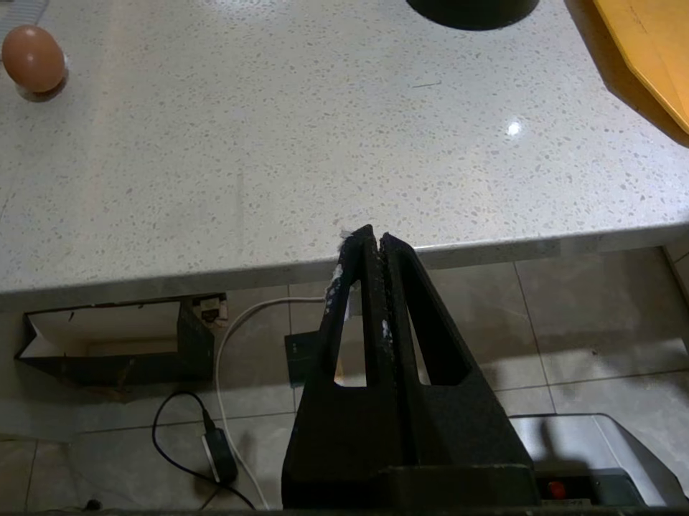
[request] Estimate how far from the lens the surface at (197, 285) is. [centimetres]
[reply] 32.6
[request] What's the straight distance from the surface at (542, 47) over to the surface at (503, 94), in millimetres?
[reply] 69
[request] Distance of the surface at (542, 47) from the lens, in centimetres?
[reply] 41.2
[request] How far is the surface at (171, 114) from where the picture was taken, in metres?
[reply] 0.375
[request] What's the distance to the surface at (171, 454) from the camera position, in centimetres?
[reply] 104.1
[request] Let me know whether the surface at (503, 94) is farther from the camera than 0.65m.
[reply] No
